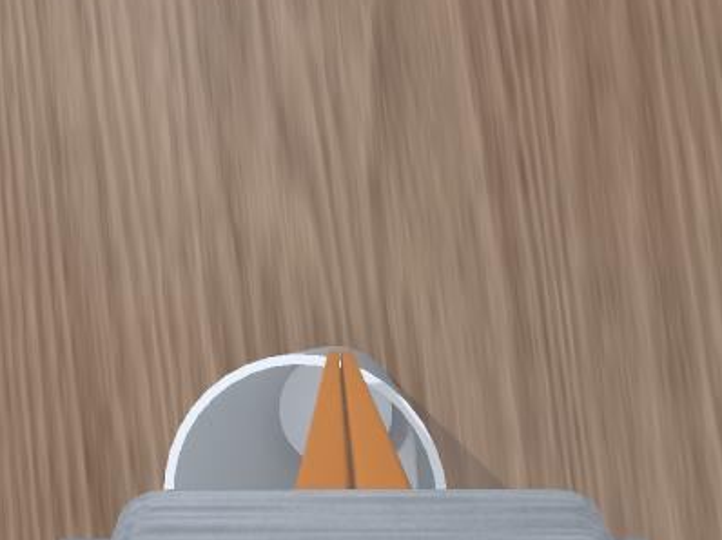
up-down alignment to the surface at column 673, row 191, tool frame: 5 mm up
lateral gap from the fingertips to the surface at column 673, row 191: 161 mm right
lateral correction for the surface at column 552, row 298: Right
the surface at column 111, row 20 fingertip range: 241 mm
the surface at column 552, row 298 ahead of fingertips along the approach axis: 110 mm
